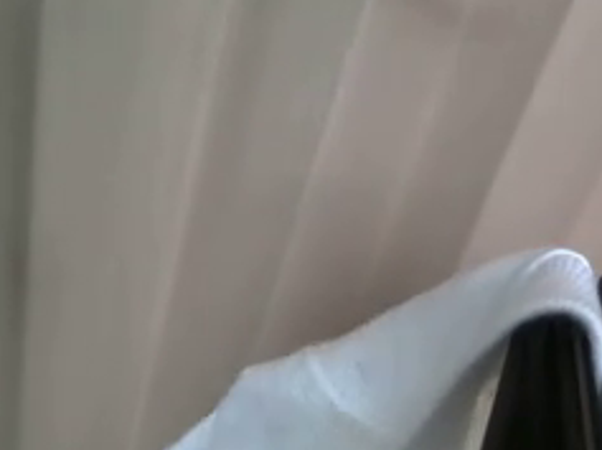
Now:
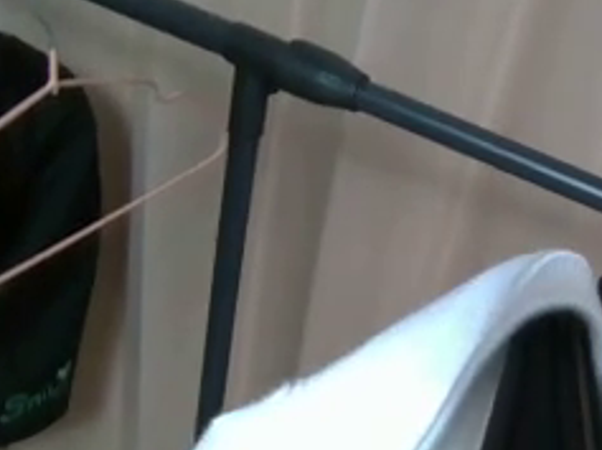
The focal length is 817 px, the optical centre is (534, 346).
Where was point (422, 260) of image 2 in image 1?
[193, 15]
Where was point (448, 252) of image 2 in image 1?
[226, 4]
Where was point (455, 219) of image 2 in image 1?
out of view
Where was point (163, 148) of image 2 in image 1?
out of view
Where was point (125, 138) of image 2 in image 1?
out of view
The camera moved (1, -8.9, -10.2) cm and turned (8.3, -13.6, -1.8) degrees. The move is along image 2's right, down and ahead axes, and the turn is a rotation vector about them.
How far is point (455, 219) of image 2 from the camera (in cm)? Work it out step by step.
Same point in image 1: out of view, so can't triangulate
Depth ≈ 82.4 cm
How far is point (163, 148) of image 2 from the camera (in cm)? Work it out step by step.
Same point in image 1: out of view, so can't triangulate
Depth ≈ 87.3 cm
